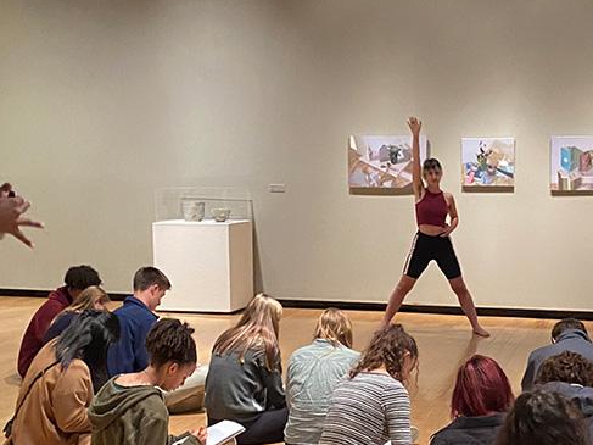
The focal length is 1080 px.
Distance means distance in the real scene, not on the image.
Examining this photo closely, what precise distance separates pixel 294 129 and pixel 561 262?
10.4 feet

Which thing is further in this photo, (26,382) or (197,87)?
(197,87)

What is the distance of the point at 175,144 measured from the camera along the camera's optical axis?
1207 centimetres

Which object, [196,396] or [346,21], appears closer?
[196,396]

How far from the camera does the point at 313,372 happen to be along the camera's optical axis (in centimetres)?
559

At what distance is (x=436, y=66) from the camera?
1107 centimetres

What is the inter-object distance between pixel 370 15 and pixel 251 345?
5.95m

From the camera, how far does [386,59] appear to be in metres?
11.2

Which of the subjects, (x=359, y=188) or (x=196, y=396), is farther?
(x=359, y=188)

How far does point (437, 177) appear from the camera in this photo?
9792 mm

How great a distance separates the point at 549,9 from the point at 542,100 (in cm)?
90

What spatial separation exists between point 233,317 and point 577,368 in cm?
693

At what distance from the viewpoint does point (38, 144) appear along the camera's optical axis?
1261cm

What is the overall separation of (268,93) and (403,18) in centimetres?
166

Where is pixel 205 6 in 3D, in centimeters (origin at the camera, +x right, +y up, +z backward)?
(-98, 233, -1187)

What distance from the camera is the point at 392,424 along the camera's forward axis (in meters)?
4.62

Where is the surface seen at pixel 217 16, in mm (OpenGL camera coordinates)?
(-847, 2218, -11841)

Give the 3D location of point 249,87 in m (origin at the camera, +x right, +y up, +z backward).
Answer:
(-0.51, 1.45, -11.75)

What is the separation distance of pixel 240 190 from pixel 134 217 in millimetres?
1301

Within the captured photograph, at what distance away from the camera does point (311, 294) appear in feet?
38.3

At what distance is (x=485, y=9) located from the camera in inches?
428
